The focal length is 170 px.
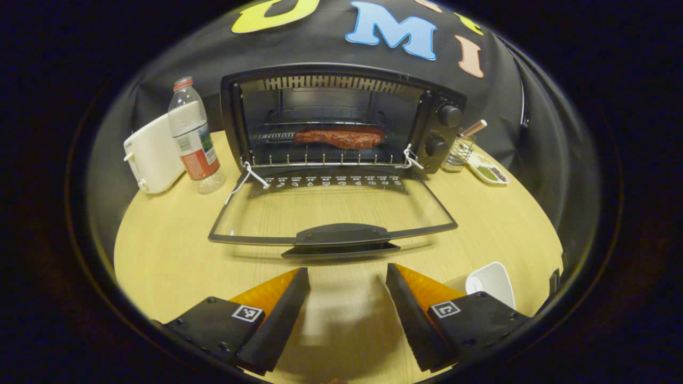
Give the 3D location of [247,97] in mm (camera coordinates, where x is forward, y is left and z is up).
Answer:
(181, 136, 160)

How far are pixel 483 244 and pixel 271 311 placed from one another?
0.946 feet

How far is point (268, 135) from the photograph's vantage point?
0.29m

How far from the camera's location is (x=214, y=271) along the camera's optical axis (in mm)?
140

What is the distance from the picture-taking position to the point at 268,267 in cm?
15.8

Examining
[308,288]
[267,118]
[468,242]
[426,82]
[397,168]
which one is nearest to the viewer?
[308,288]

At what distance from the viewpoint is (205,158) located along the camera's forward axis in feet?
0.66

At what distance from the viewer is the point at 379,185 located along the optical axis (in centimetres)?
25.3

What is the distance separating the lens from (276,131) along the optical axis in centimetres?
30.1

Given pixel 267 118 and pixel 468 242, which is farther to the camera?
pixel 267 118

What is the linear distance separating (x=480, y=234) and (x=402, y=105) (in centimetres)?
28.2

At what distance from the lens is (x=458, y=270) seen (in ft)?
0.52

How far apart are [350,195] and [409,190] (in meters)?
0.10

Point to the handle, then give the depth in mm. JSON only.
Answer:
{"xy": [341, 237], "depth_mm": 147}

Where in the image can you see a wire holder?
[459, 155]

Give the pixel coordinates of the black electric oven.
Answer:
[341, 101]

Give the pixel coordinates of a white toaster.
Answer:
[152,155]

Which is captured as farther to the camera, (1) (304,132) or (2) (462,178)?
(2) (462,178)

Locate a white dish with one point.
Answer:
[491,277]

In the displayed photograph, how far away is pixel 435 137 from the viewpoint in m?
0.23

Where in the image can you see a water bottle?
(189, 138)

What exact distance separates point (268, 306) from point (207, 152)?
259 mm

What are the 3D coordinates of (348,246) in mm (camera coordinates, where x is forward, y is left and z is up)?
(151, -6, -53)
